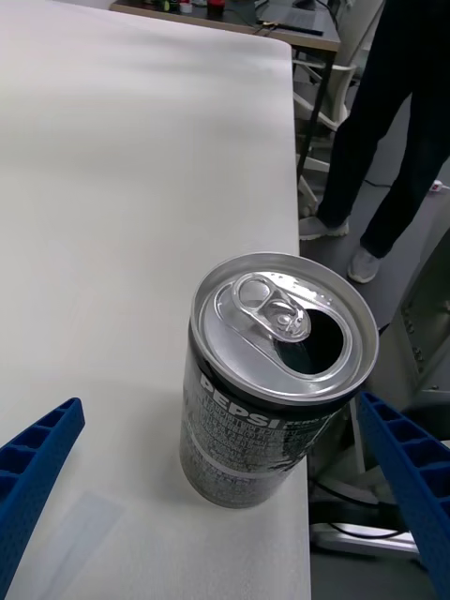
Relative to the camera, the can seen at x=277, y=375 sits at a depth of 9.2 centimetres.
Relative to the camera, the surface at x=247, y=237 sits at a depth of 28.8 centimetres.
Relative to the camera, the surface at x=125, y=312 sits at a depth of 22.6 centimetres.
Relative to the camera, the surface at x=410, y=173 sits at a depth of 119.8 centimetres.
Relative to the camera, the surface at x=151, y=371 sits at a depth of 20.1 centimetres.
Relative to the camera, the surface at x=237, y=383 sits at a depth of 8.8 centimetres.
